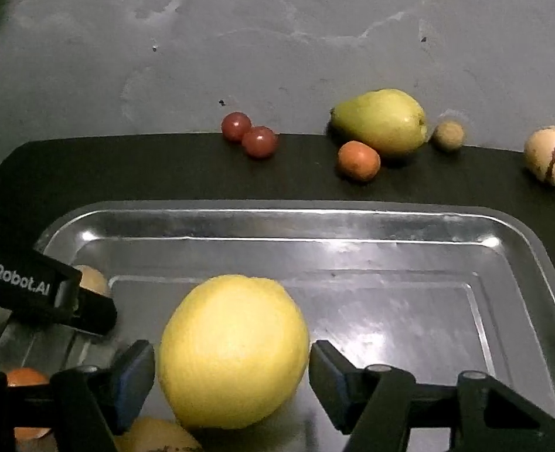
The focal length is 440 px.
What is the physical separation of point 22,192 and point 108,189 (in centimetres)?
8.1

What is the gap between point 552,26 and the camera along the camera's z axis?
265 mm

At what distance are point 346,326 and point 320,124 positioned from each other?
0.19m

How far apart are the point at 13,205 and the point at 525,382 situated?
0.36 m

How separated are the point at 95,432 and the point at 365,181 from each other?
26.0cm

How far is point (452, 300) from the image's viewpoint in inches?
8.50

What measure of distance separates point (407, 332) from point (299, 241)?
0.08 m

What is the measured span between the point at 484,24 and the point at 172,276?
0.936ft

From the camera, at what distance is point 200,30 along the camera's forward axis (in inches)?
12.11

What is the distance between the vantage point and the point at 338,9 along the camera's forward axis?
0.29 meters

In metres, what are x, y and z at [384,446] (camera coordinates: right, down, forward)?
(0.019, 0.037, 0.067)

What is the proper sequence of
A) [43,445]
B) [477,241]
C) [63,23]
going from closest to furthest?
[43,445], [477,241], [63,23]

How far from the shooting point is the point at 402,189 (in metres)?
0.29

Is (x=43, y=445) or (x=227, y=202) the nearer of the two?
(x=43, y=445)

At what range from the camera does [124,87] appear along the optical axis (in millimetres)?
343

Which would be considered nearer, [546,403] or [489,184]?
[546,403]

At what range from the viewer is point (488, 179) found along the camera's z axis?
0.30 metres

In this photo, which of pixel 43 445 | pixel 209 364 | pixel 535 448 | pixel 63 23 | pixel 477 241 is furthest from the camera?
pixel 63 23

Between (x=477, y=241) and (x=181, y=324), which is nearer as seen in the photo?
(x=181, y=324)

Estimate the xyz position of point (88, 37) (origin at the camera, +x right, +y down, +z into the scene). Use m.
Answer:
(-0.153, -0.159, 0.314)

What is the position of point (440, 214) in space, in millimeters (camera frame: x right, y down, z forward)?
(98, -8, 249)

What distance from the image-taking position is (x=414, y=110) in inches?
11.30

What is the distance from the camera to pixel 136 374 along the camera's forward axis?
0.11 m
